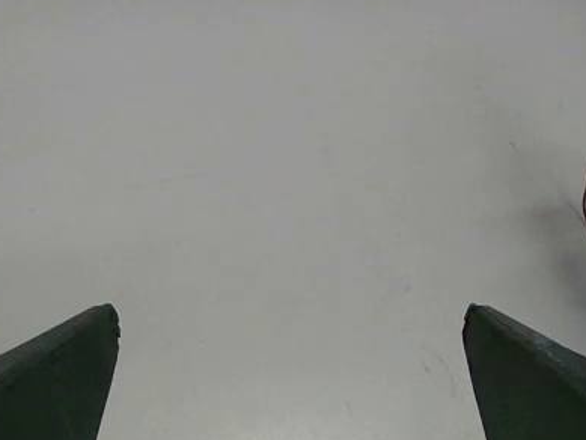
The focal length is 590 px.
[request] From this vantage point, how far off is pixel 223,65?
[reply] Roughly 55.1 centimetres.
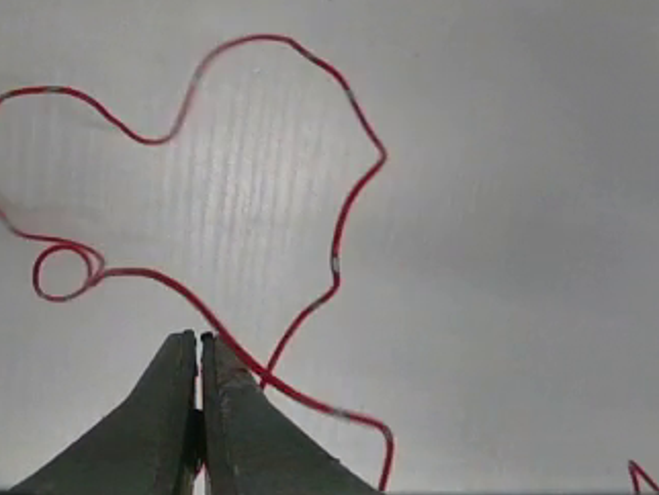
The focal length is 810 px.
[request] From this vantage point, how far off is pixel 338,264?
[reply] Roughly 24.8 centimetres.
